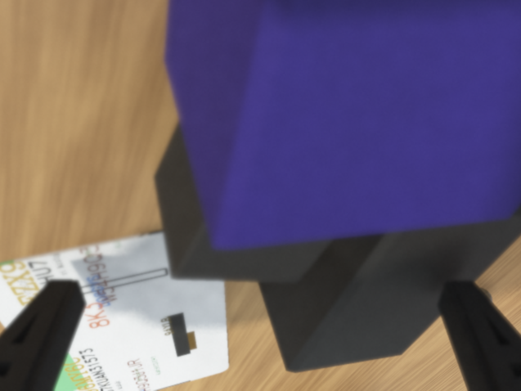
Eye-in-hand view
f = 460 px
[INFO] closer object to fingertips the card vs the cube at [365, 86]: The card.
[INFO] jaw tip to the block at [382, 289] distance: 1.0 inches.
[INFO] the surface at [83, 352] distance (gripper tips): 2.6 inches.
